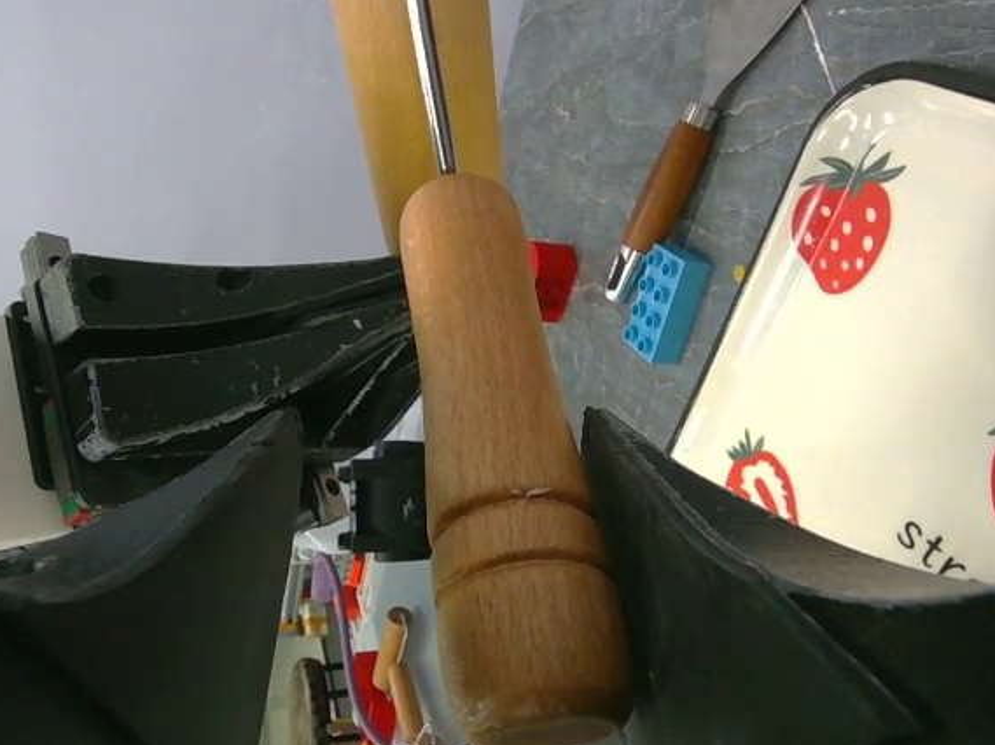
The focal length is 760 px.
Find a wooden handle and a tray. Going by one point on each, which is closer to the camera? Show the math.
Wooden handle: pixel (530, 632), depth: about 10.4 cm
Tray: pixel (938, 408), depth: about 29.0 cm
Comparison: 10.4 < 29.0
Closer to the camera: wooden handle
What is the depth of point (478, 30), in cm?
18.9
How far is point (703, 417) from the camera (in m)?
0.413
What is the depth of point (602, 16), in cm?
54.4
